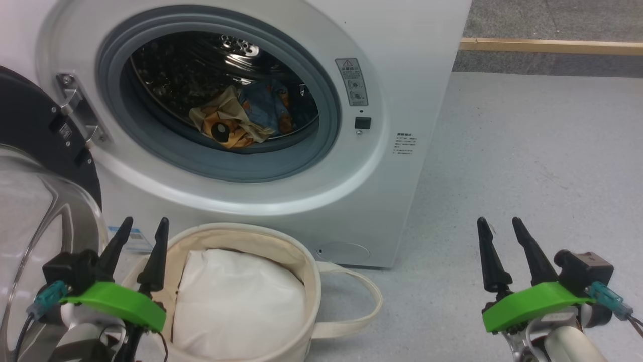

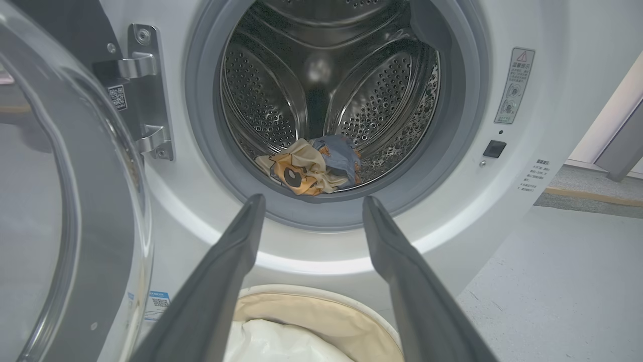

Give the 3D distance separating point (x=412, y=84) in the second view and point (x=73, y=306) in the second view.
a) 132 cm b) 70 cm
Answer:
b)
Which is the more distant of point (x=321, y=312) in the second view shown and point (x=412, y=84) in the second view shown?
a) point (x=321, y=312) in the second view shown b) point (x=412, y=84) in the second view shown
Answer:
b)
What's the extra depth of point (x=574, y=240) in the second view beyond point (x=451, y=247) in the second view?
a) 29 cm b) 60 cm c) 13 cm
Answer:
b)
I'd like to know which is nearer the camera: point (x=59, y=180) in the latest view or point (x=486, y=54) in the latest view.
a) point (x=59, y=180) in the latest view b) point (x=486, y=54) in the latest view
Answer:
a)
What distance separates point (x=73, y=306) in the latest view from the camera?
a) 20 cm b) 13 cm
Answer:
a)
